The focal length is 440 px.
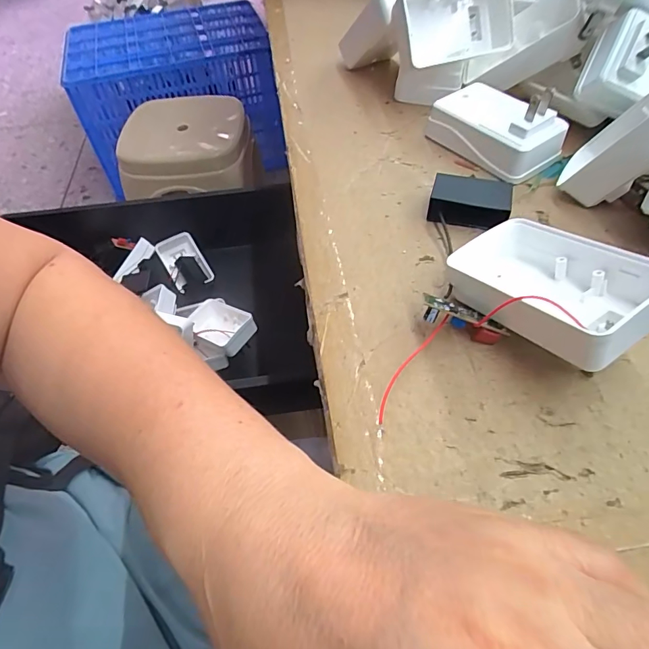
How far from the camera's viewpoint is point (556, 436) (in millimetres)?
196

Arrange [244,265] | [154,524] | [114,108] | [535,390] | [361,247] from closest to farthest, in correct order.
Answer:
[154,524] < [535,390] < [361,247] < [244,265] < [114,108]

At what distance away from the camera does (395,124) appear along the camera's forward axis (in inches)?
14.03

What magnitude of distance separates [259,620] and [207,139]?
3.390ft

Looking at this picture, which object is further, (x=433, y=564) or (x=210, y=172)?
(x=210, y=172)

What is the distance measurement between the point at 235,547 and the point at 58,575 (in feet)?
0.68

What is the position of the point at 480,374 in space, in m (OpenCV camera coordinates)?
(0.076, 0.024, 0.216)

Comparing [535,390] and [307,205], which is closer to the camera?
[535,390]

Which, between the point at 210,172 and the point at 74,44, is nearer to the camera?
the point at 210,172

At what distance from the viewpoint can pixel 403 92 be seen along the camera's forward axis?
373 mm

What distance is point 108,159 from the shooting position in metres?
1.50

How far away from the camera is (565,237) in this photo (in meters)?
0.22

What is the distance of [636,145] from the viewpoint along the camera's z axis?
0.802 ft

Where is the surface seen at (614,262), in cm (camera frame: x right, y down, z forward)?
(13.4, -2.9, 20.5)

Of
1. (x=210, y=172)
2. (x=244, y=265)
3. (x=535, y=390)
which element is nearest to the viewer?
(x=535, y=390)

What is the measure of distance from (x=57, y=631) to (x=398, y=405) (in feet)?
0.73

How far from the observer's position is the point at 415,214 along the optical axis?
0.29 m

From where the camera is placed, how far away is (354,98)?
38.9 centimetres

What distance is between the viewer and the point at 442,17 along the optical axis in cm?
36.1

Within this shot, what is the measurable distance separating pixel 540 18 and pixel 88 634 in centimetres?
53.3

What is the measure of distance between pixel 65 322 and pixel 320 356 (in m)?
0.12

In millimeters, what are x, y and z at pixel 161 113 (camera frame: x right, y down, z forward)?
(-389, -503, 1053)

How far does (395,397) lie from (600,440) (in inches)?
3.56
